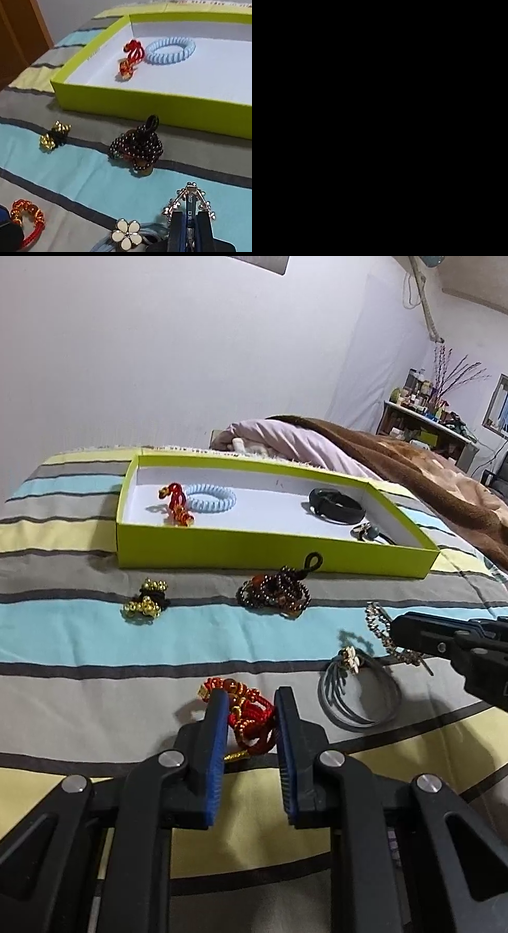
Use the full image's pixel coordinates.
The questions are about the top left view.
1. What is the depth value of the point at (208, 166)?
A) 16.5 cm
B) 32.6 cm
A
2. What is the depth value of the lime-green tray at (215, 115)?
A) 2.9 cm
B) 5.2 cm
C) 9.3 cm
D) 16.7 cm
D
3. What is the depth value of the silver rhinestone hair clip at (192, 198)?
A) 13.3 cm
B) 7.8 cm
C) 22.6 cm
A
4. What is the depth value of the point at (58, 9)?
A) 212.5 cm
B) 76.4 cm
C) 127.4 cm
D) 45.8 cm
C
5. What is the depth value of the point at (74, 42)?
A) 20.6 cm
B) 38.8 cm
B
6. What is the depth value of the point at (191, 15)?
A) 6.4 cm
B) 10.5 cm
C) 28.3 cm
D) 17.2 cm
C
